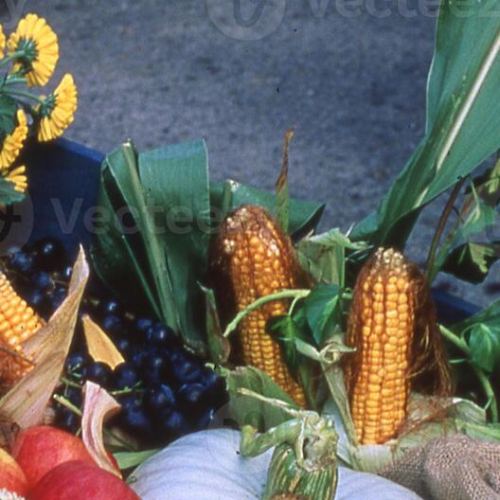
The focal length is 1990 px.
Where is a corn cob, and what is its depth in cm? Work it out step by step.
Pixel: (258, 281)
Opposite edges: (248, 207), (298, 404)
Span in pixels = √((298 - 248)² + (404 - 207)²) = 203 px
Real span ≈ 14.1 cm
Depth = focal length × real span / span in pixels = 1990 × 14.1 / 203 = 138.2 cm
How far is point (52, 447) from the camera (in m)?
1.292
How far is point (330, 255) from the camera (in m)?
1.390
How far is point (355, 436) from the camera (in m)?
1.352
